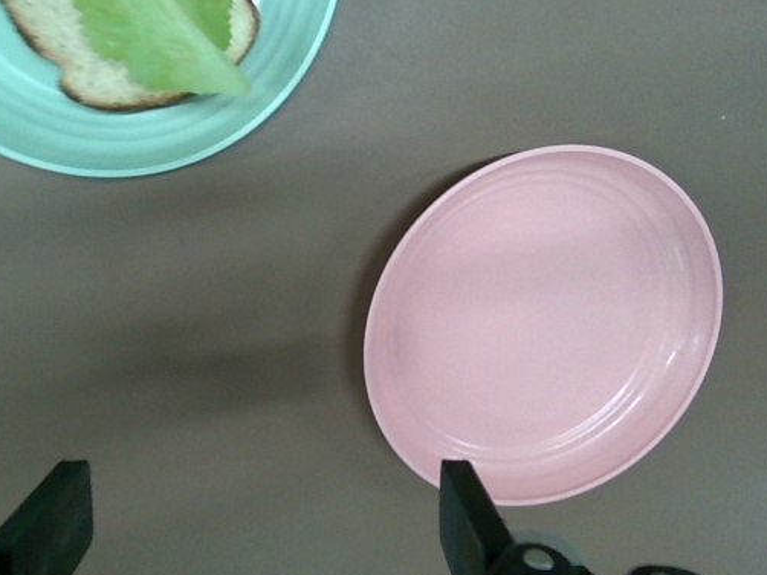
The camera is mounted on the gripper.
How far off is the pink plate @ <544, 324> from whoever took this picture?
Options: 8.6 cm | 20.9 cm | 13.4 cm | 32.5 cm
32.5 cm
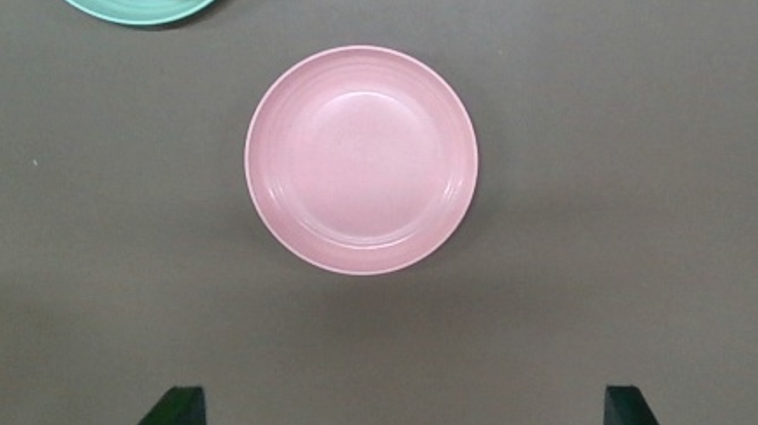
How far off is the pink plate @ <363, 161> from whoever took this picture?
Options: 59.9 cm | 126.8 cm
59.9 cm
